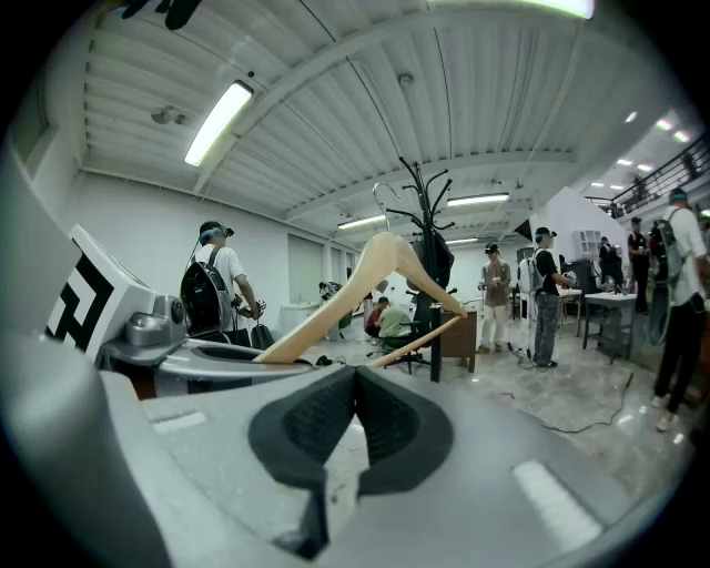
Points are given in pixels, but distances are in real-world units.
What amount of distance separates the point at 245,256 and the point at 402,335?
3.034m

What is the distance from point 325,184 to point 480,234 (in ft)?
15.535

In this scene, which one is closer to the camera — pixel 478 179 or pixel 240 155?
pixel 240 155

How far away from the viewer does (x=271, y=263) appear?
10.988 ft

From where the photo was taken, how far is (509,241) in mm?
4238

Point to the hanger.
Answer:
[377, 277]

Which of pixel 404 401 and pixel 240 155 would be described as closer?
pixel 404 401

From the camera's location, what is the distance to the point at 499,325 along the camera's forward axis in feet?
6.649

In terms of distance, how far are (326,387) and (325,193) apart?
3.411m

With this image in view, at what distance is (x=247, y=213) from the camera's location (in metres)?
2.913

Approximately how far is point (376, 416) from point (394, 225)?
15.550 feet

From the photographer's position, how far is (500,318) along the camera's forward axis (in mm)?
2008

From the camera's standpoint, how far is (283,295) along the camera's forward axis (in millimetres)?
3548

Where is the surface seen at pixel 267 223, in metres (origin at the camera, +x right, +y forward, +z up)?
(-1.946, 3.330, 1.313)

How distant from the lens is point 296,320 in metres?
3.374

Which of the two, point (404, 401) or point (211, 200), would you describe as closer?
point (404, 401)

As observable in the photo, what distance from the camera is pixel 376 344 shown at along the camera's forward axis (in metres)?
3.135

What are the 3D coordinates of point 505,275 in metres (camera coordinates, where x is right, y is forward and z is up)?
(2.133, 1.936, 0.106)
